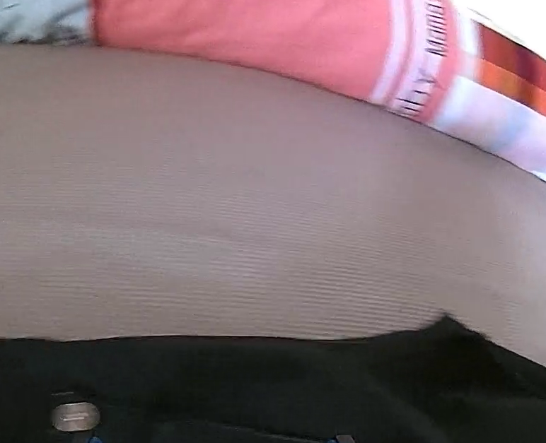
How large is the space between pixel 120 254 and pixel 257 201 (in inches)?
3.88

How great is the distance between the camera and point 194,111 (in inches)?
13.57

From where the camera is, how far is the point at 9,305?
176 mm

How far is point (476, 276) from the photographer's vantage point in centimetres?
30.4

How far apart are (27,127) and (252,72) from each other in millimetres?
232

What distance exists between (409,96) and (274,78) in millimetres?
140

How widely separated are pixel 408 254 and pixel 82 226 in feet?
0.69

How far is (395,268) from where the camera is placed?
27.7 cm

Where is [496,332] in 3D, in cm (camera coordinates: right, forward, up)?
(15.8, 26.7, -6.7)

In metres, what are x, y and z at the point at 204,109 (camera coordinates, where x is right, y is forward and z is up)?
(-0.054, 0.351, 0.095)

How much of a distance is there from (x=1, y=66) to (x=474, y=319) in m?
0.45

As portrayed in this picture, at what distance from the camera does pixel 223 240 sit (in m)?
0.25

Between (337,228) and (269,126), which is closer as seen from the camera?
(337,228)

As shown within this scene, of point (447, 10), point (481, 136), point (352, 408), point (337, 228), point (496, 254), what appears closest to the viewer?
point (352, 408)

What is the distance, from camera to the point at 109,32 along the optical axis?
390mm

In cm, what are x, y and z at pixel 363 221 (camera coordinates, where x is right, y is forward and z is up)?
(6.3, 30.2, 0.2)

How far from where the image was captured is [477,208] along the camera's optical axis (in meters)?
0.38

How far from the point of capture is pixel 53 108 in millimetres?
303

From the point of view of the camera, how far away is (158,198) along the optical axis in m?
0.26

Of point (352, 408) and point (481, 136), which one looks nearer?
point (352, 408)

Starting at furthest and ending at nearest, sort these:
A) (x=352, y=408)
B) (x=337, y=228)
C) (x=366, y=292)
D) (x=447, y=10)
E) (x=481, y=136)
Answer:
(x=481, y=136) → (x=447, y=10) → (x=337, y=228) → (x=366, y=292) → (x=352, y=408)

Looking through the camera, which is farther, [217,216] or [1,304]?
[217,216]

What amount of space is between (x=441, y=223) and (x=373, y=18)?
213 mm
